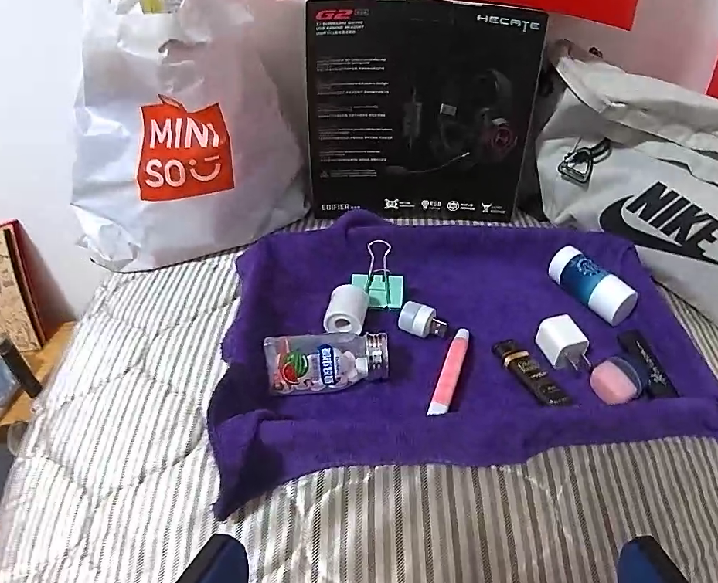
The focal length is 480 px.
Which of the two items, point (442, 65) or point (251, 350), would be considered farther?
point (442, 65)

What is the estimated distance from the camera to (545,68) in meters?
0.414

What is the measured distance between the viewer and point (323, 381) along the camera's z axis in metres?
0.308

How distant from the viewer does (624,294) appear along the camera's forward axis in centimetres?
33.9

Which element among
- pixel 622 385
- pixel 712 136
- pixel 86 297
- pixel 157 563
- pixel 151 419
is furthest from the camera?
pixel 86 297

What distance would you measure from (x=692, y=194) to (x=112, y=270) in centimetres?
57.1

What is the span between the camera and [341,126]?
17.33 inches

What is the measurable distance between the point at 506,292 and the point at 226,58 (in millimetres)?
303

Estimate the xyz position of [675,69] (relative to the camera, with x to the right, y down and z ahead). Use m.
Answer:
(0.352, -0.297, 0.437)

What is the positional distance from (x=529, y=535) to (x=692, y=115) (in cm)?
39.3

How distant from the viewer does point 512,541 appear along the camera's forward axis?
229mm

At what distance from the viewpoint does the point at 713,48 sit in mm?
405

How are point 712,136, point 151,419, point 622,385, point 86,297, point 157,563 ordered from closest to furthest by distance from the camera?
1. point 157,563
2. point 622,385
3. point 151,419
4. point 712,136
5. point 86,297

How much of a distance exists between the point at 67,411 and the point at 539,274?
1.395 feet

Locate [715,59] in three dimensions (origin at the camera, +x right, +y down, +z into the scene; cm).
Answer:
(40.2, -32.2, 41.2)

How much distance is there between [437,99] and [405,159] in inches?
2.77

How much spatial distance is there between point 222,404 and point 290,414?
0.055 metres

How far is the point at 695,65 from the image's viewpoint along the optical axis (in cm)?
42.6

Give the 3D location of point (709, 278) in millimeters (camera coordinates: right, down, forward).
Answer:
(311, -31, 347)

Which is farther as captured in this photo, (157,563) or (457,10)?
(457,10)

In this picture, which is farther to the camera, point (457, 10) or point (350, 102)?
point (350, 102)

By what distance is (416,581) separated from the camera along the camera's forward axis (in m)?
0.217

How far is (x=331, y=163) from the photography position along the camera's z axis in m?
0.466
